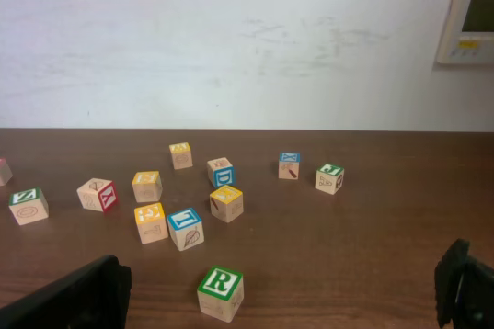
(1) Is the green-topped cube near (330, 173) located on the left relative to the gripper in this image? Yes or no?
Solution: No
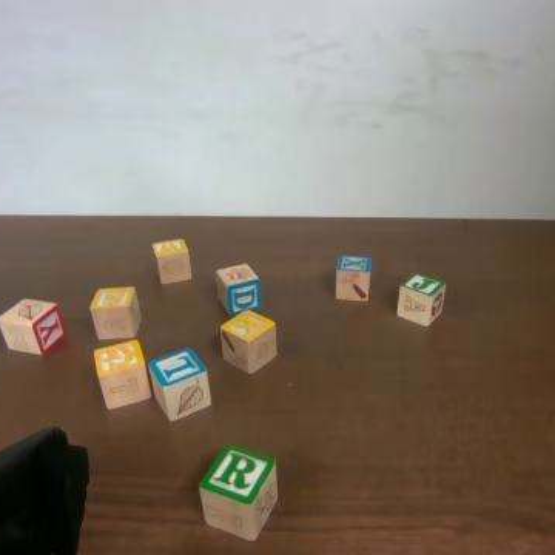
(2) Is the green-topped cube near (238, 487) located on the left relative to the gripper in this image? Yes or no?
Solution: Yes
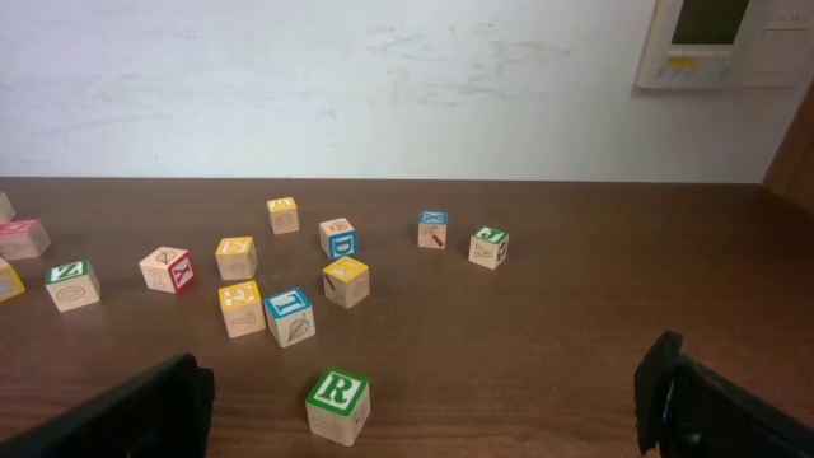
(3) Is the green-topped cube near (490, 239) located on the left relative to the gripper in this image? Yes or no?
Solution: No
